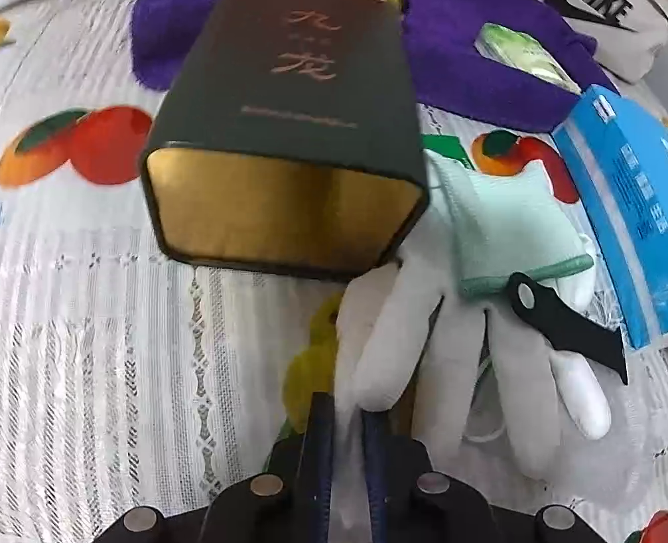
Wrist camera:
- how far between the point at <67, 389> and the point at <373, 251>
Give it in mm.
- approx. 115 millimetres
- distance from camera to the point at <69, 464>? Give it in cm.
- approx. 10.0 centimetres
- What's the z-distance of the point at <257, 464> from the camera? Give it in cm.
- approx. 11.5 centimetres
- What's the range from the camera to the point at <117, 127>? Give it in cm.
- approx. 16.4 centimetres
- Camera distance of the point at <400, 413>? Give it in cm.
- approx. 12.2 centimetres
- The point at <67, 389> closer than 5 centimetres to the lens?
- no
